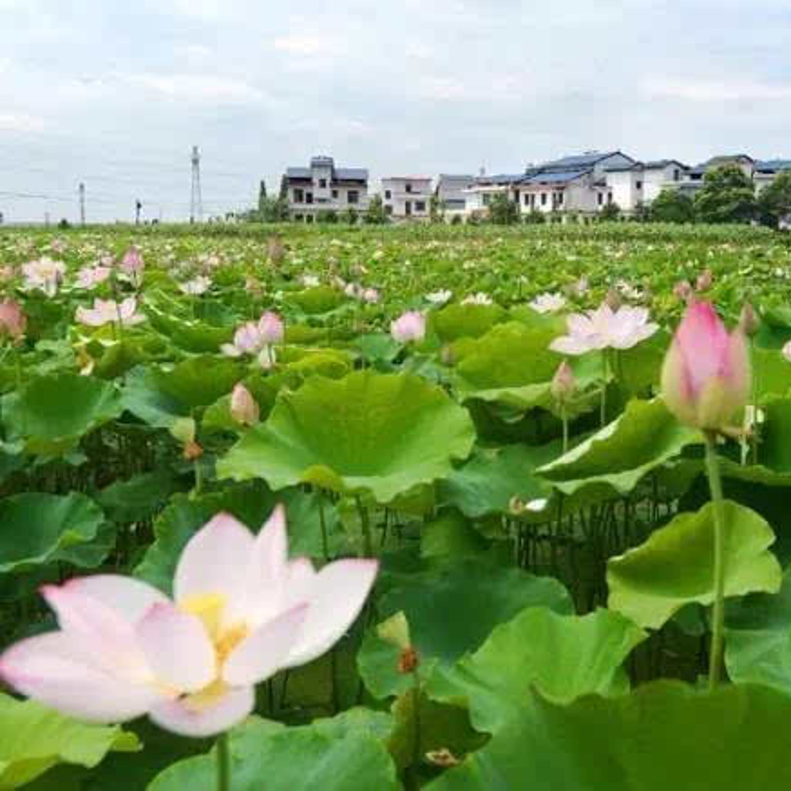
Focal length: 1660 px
**From this vantage point, how far off is the lotus stem @ x=715, y=560?**
Around 205 cm.

